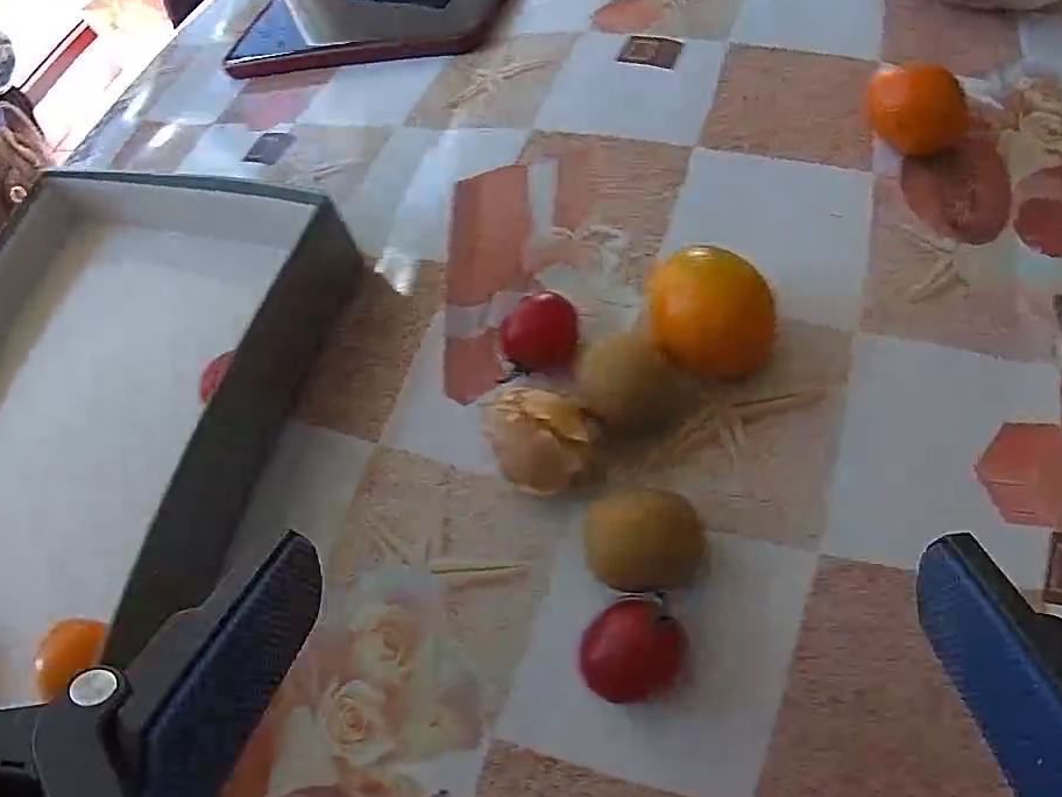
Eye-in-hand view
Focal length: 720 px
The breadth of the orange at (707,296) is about 3.2 cm.
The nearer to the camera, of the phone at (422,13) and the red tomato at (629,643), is the red tomato.
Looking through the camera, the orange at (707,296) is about 17.7 cm away.
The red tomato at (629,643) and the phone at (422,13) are 30.0 cm apart.
